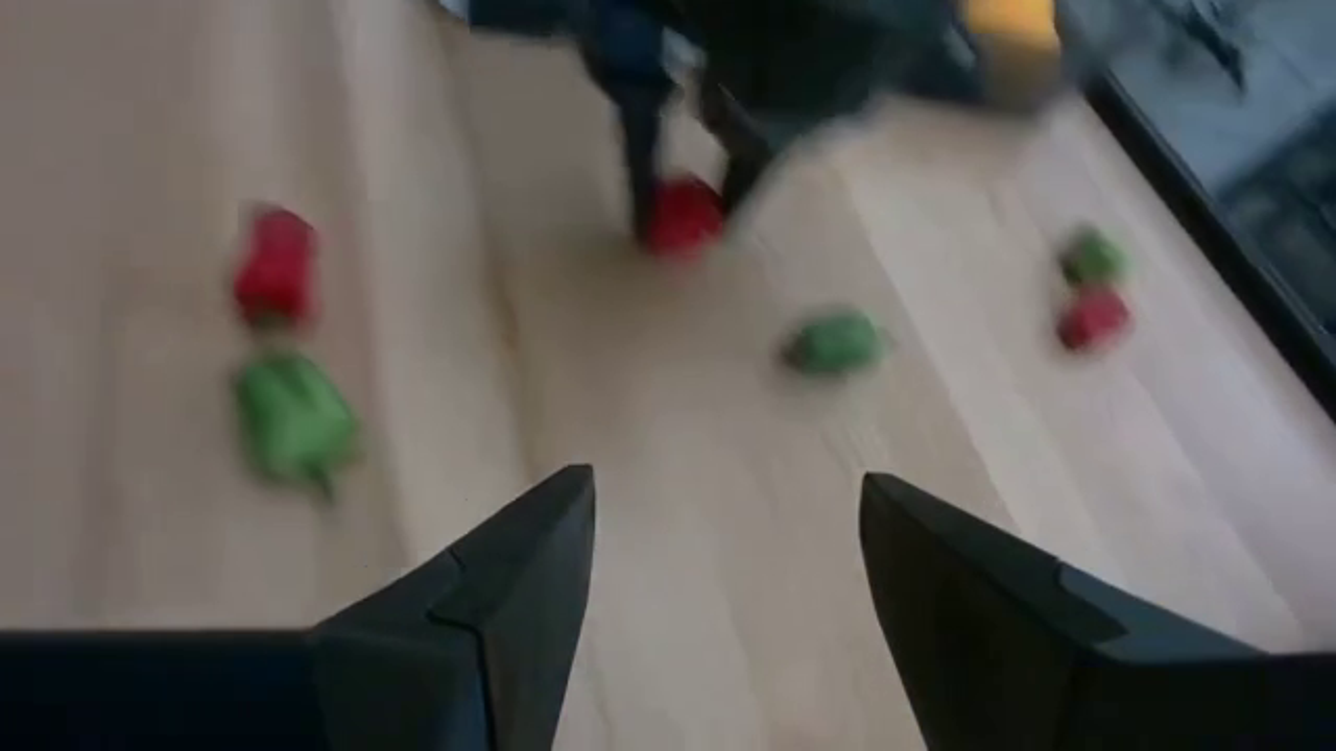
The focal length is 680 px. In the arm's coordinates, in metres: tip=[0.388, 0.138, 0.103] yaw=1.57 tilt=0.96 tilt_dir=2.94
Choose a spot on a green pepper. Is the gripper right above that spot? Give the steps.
Green pepper: pixel (299, 424)
Going straight down, the gripper lands at: (600, 642)
Offset right in the image ~ -0.091 m
Offset up in the image ~ 0.044 m
Image right, in the arm's axes = (cos(yaw), sin(yaw)) = (cos(1.57), sin(1.57)) = (0.001, 1.000)
Image up, in the arm's axes = (-sin(yaw), cos(yaw)) = (-1.000, 0.001)
Move = offset right * image right + offset up * image up = -0.091 * (0.001, 1.000) + 0.044 * (-1.000, 0.001) = (-0.044, -0.091) m
Target = tip + move = (0.388, 0.138) + (-0.044, -0.091) = (0.344, 0.047) m
Distance to move = sqrt((-0.044)**2 + (-0.091)**2) = 0.101 m
Lined up (within 0.02 m)? 0.101 >= 0.02, so no
